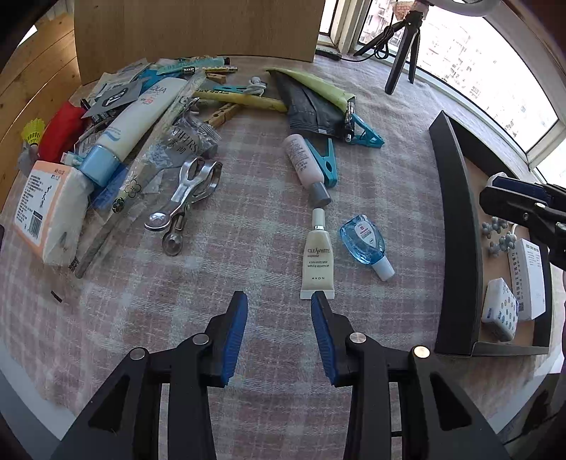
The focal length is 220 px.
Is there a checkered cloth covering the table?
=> Yes, there is.
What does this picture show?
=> A robot's black and blue gripper fingers reach over a table with a checkered cloth, where small tubes, a pair of metal scissor-like tongs and a pile of assorted items lie beside a dark open box.
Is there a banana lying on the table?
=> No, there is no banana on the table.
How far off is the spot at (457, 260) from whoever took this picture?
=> Close to 6.1 inches.
